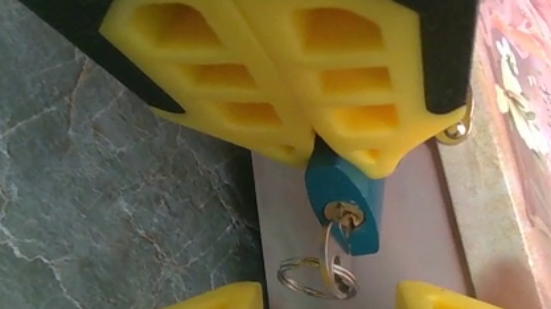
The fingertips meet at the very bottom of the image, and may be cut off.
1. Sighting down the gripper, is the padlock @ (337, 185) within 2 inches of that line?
yes
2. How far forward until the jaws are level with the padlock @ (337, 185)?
I'd say 0.4 inches.
